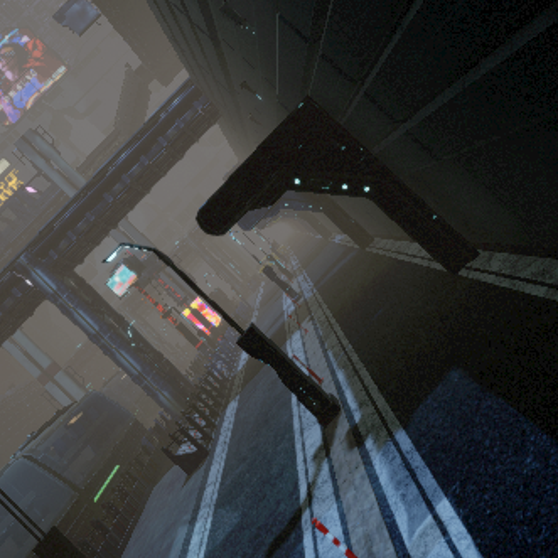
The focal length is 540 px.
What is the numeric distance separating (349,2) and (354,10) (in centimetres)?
13

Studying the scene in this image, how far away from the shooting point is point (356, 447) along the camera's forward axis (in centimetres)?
965

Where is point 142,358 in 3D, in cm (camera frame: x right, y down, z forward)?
(-754, 413, 3133)

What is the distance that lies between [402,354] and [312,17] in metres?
6.68

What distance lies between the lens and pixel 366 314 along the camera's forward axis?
50.7 ft

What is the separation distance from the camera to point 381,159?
11.0 metres

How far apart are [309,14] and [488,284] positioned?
577 cm

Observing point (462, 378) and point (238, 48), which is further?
point (238, 48)

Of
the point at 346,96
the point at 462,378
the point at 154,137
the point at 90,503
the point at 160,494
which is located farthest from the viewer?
the point at 154,137

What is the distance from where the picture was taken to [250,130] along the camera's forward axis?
27.6m

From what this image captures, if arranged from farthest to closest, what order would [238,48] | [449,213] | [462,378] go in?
[238,48], [449,213], [462,378]

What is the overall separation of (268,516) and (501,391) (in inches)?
218

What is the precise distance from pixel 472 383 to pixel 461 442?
1.04 meters

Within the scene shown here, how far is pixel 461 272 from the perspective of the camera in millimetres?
11497

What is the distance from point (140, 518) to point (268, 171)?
15.2 meters

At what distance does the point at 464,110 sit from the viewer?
6.11 metres

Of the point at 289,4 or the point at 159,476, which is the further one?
the point at 159,476

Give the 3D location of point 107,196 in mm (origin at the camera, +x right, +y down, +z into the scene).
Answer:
(-8876, -4388, 27749)

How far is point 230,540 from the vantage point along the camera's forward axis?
11.7 m

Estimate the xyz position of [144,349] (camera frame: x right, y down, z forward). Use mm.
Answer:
(-7157, 3531, 30038)

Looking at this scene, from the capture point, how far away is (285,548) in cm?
928

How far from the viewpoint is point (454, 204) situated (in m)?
10.7
